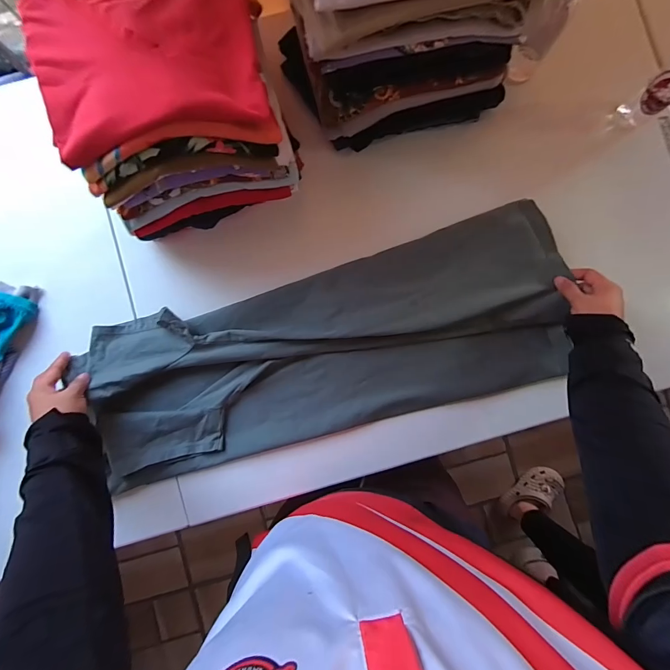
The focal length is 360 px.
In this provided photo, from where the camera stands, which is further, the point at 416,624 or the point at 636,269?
the point at 636,269

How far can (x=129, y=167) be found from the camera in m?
0.380

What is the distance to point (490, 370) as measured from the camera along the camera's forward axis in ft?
1.800

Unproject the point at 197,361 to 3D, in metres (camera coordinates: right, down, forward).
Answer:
(-0.204, 0.039, 0.531)

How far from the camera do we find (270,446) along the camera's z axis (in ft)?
1.797

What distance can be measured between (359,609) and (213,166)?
17.51 inches

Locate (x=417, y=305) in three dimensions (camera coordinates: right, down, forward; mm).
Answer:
(122, -44, 533)

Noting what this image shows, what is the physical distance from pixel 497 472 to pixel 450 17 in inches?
50.67

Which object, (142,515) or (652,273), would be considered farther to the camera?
(652,273)

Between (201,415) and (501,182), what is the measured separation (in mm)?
617

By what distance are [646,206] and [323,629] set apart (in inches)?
29.31

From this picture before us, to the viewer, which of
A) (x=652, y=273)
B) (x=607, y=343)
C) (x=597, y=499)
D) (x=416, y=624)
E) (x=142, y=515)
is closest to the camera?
(x=416, y=624)

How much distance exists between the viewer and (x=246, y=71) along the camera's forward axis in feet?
1.216

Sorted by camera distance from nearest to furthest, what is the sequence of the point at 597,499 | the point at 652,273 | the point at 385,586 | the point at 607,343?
the point at 385,586
the point at 597,499
the point at 607,343
the point at 652,273

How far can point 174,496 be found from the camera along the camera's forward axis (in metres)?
0.538

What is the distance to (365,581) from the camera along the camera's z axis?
0.258 metres

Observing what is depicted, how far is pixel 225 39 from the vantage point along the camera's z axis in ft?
1.207

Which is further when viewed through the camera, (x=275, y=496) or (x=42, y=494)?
(x=275, y=496)

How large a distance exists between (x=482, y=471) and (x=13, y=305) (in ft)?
4.425

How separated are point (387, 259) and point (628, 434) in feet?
1.162

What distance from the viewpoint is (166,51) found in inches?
13.98

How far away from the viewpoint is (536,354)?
0.548 m

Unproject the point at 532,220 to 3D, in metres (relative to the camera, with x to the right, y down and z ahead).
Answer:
(0.294, -0.171, 0.531)
